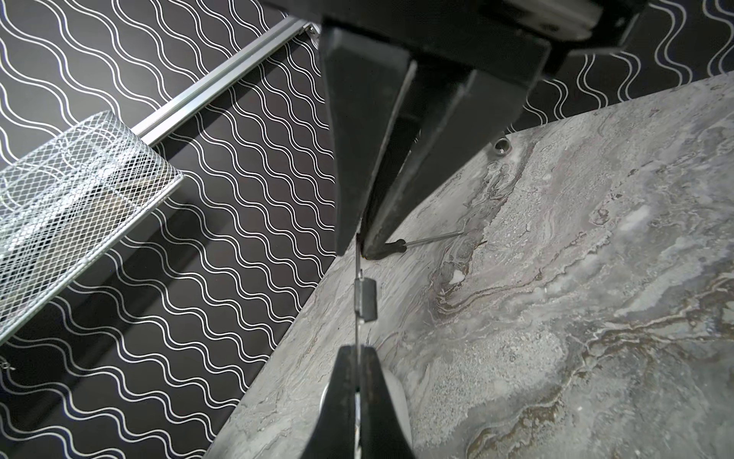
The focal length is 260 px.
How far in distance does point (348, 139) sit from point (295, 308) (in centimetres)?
55.4

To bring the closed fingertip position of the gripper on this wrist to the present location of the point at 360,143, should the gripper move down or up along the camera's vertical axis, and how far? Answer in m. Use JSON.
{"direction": "up", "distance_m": 0.070}

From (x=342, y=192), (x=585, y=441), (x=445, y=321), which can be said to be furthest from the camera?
(x=445, y=321)

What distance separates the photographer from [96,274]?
0.385 m

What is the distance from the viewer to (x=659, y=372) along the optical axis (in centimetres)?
17.5

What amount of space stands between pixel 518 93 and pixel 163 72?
59.5 cm

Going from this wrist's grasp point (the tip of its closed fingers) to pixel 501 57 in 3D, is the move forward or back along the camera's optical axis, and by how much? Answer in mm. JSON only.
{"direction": "back", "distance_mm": 39}

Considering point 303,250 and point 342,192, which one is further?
point 303,250

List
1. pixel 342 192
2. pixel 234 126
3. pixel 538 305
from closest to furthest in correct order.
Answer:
pixel 342 192 → pixel 538 305 → pixel 234 126

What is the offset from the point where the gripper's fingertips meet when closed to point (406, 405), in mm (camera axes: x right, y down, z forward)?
(46, 131, 169)

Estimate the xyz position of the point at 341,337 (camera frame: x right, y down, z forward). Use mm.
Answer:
(-30, 173, 396)

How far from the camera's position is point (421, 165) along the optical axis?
0.079 m

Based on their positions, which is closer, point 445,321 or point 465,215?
point 445,321

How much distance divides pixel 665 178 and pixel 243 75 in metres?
0.641

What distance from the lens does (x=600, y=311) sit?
0.713 feet

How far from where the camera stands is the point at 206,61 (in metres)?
0.496

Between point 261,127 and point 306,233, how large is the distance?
236mm

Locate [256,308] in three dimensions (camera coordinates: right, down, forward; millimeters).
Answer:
(-214, 172, 521)

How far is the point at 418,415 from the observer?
0.252 metres

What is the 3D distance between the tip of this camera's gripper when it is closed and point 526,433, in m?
0.192

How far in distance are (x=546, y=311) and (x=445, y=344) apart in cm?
10.4

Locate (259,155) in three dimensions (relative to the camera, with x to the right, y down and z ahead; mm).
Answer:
(-218, -123, 545)

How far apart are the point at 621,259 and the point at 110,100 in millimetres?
701

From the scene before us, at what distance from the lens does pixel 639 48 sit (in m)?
0.338

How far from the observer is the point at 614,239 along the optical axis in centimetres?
24.7

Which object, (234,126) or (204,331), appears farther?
(234,126)

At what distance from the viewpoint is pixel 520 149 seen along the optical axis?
1.399 ft
